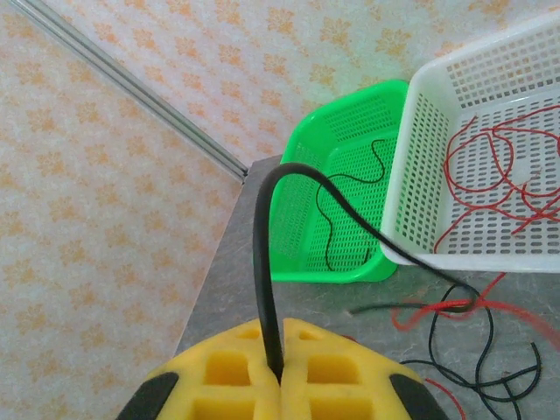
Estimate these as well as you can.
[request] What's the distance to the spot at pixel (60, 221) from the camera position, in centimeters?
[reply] 70.7 centimetres
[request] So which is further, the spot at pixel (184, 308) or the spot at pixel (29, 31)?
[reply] The spot at pixel (184, 308)
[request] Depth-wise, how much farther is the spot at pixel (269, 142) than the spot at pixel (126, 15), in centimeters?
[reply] 22.3 centimetres
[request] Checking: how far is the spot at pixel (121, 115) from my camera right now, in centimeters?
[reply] 81.4 centimetres
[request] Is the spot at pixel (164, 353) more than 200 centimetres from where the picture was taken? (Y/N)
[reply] N
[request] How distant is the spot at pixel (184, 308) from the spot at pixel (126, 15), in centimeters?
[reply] 67.6 centimetres
